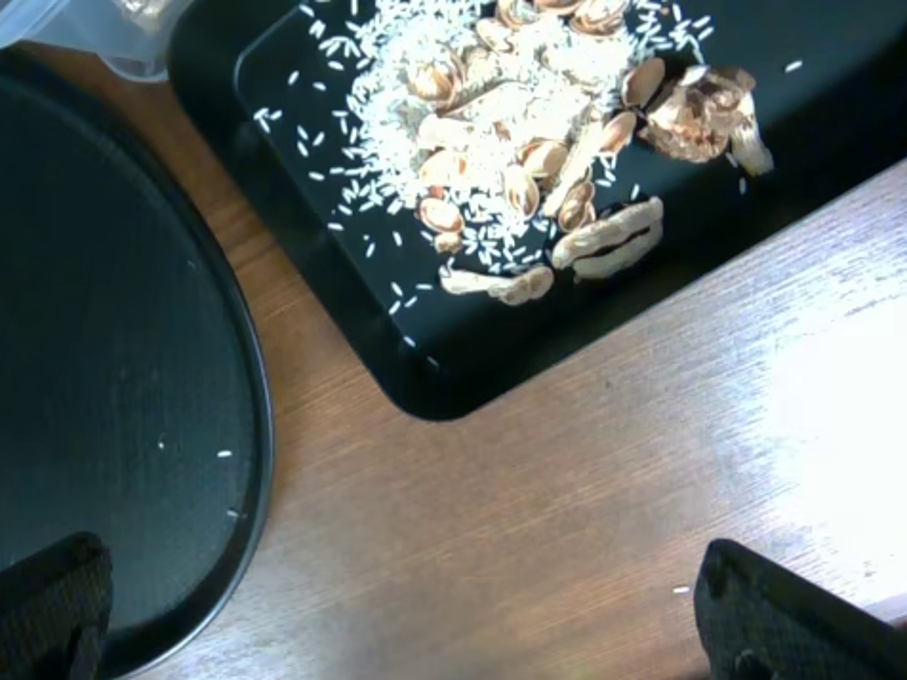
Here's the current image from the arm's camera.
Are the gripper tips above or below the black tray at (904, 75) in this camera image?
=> In the camera image, the gripper tips are below the black tray at (904, 75).
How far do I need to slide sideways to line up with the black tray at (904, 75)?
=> 19.1 cm right, roughly.
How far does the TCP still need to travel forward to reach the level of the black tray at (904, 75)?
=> Approx. 18.4 cm.
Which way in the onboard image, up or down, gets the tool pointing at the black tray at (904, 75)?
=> Up, in the camera frame.
